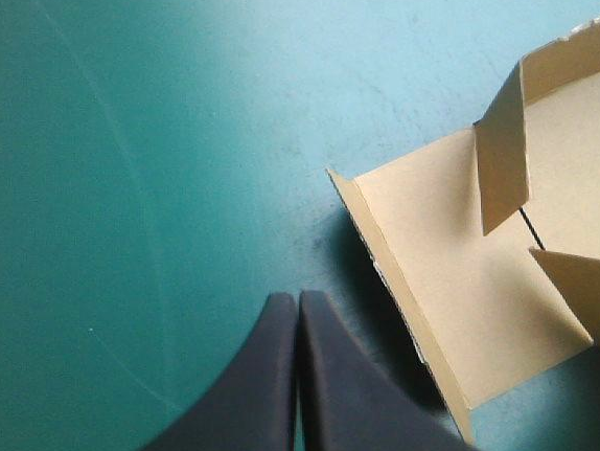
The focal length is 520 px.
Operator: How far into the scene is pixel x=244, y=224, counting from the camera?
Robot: 15.5 in
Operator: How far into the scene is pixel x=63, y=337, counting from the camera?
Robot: 14.8 in
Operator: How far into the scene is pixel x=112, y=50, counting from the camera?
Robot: 16.7 in
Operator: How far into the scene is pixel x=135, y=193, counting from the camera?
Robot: 15.7 in
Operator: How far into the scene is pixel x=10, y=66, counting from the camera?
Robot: 16.6 in
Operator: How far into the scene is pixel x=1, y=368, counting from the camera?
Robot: 14.6 in
